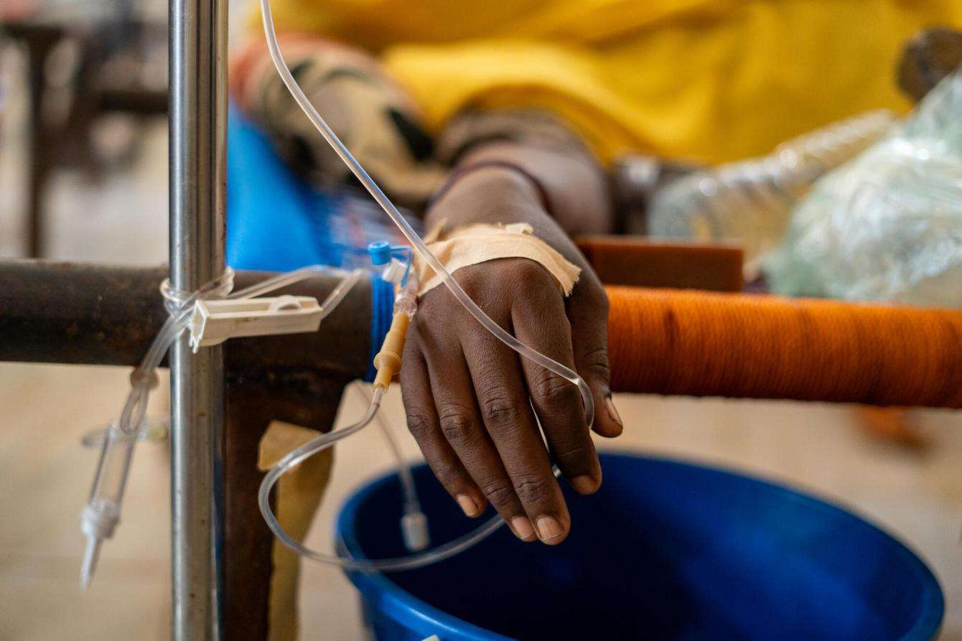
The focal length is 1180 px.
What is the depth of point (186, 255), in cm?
45.6
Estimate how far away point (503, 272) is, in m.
0.45
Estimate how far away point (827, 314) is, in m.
0.54
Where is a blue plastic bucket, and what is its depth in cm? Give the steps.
Location: (650, 565)
Edge pixels: (342, 545), (934, 579)
Size in pixels = √((934 - 342)² + (579 - 545)²) = 593 px
Actual size ≈ 33.3 cm
Distance = focal length · actual size / size in pixels = 1180 · 33.3 / 593 = 66.3 cm
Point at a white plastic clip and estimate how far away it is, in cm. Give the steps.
Location: (252, 319)
Edge pixels: (190, 325), (320, 311)
Size in pixels = √((320 - 190)² + (325 - 311)²) = 131 px
Actual size ≈ 5.0 cm
Distance = focal length · actual size / size in pixels = 1180 · 5.0 / 131 = 45.0 cm
